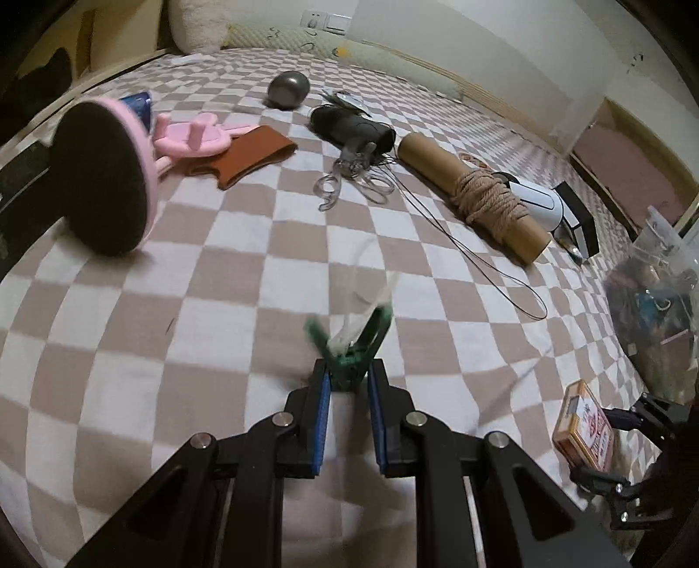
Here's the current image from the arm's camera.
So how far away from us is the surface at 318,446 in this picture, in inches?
2.8
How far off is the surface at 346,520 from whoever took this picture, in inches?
3.3
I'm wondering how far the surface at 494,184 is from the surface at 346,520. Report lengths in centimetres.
28.7
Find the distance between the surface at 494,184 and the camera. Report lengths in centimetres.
22.0
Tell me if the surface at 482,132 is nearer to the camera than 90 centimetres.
Yes.
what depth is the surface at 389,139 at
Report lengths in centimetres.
25.0
